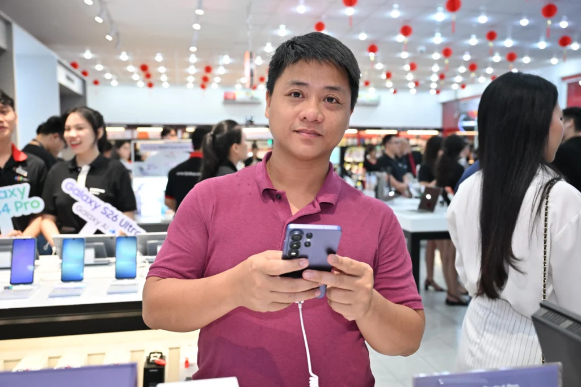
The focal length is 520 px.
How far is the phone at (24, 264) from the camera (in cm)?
190.7
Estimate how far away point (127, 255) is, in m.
2.007
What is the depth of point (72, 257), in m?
1.960
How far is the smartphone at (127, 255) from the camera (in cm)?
201.1
